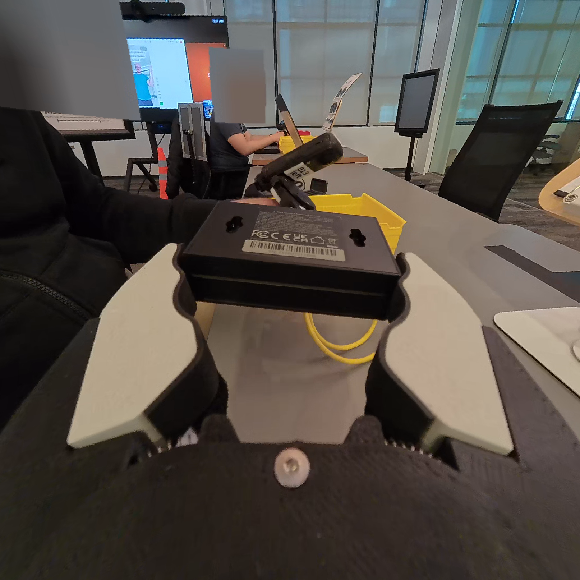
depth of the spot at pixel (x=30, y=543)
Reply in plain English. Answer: Around 4.7 cm.
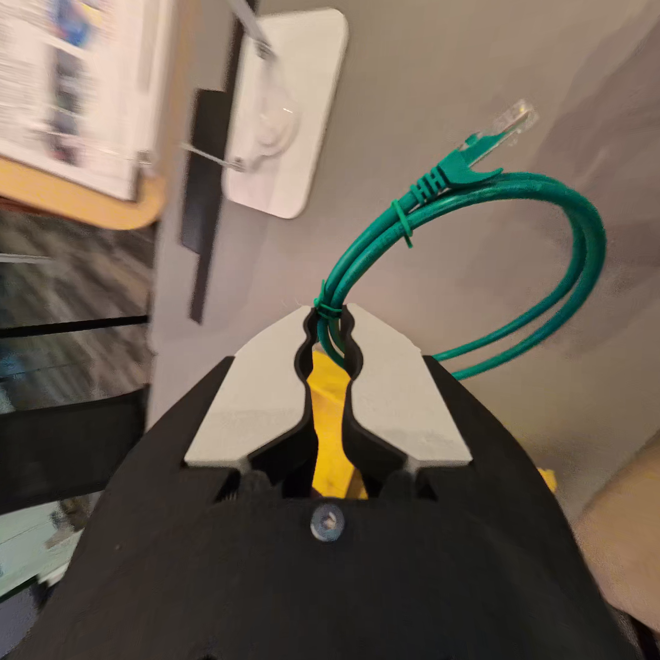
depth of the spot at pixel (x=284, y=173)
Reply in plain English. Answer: Around 37.7 cm.
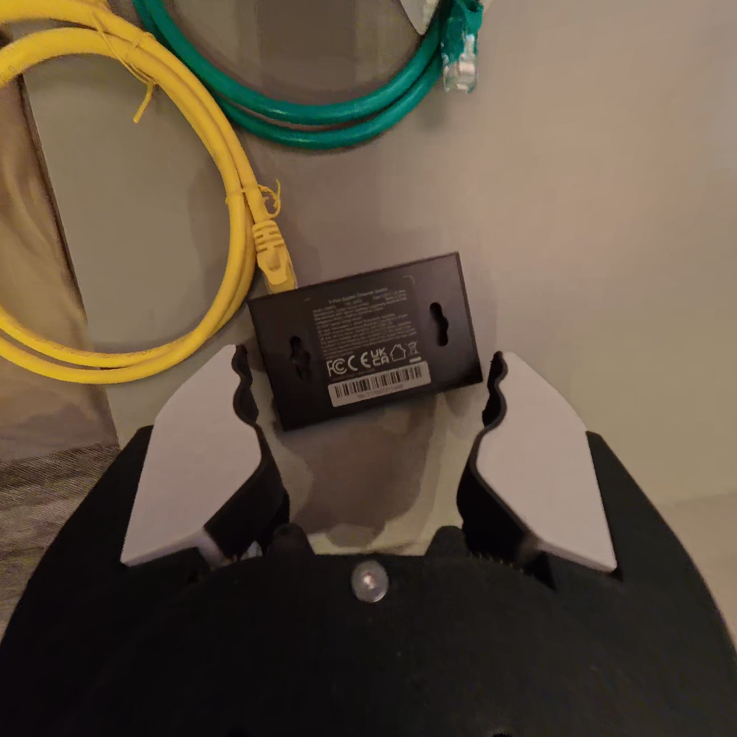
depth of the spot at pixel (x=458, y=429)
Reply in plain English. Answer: Around 15.2 cm.
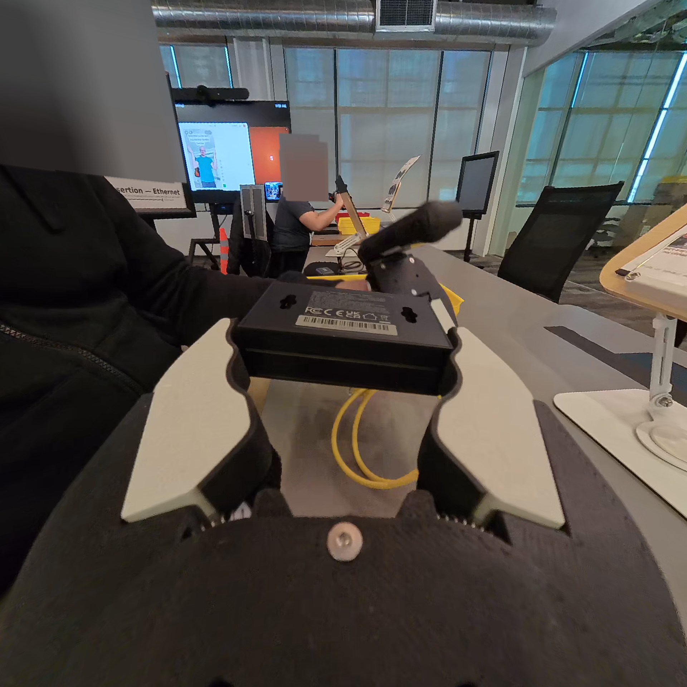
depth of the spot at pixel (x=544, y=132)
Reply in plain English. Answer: Around 433.5 cm.
